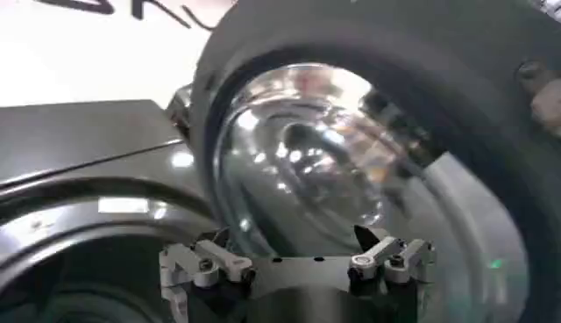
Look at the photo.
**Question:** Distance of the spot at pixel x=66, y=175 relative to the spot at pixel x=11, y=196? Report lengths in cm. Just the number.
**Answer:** 6.2

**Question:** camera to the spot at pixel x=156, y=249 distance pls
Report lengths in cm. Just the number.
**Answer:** 44.3

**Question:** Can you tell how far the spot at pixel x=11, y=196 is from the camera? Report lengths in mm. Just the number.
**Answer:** 356

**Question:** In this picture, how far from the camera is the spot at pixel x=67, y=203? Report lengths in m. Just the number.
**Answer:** 0.392

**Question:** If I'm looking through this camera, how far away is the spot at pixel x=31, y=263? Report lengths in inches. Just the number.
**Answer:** 13.2

